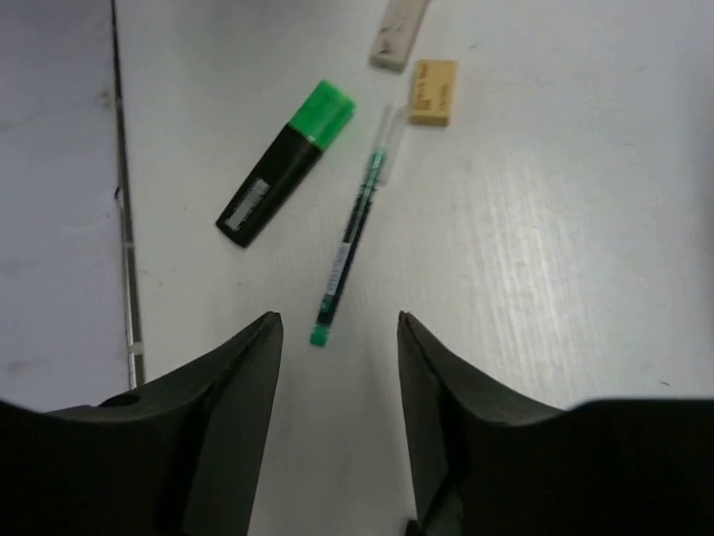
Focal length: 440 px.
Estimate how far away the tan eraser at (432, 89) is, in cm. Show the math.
Physical span ~ 3.5 cm
Edge pixels: (428, 124), (436, 60)
Span in pixels = sqrt((436 - 428)**2 + (124 - 60)**2) = 64 px
Depth = focal length * physical span / span in pixels = 440 * 3.5 / 64 = 24.1 cm
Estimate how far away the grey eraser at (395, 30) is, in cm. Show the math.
Physical span ~ 2.1 cm
Edge pixels: (380, 25), (415, 37)
Span in pixels = sqrt((415 - 380)**2 + (37 - 25)**2) = 37 px
Depth = focal length * physical span / span in pixels = 440 * 2.1 / 37 = 25.0 cm
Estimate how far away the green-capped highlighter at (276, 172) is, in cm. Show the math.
Physical span ~ 10.3 cm
Edge pixels: (227, 235), (342, 92)
Span in pixels = sqrt((342 - 227)**2 + (235 - 92)**2) = 184 px
Depth = focal length * physical span / span in pixels = 440 * 10.3 / 184 = 24.6 cm
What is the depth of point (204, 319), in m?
0.261
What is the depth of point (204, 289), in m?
0.262
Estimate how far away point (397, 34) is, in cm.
24.4
